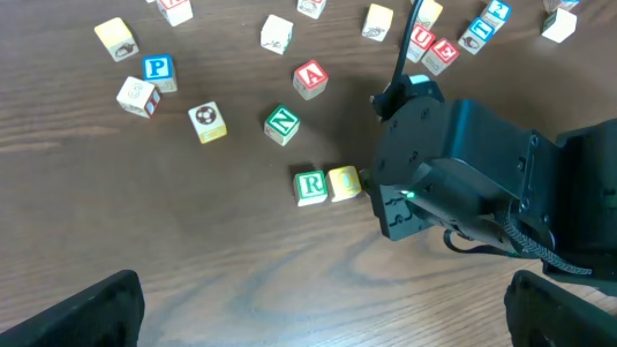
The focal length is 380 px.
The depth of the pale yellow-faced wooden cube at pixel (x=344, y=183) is 0.401 metres.
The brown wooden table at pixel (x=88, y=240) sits 0.378 metres from the camera.
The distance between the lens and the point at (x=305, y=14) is 0.486 metres.
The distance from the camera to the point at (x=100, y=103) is 0.416 metres.
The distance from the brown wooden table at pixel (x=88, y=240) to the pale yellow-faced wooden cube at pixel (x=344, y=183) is 0.263 metres.
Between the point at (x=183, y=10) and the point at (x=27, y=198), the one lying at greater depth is the point at (x=183, y=10).
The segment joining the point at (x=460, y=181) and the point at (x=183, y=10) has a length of 0.391 metres.
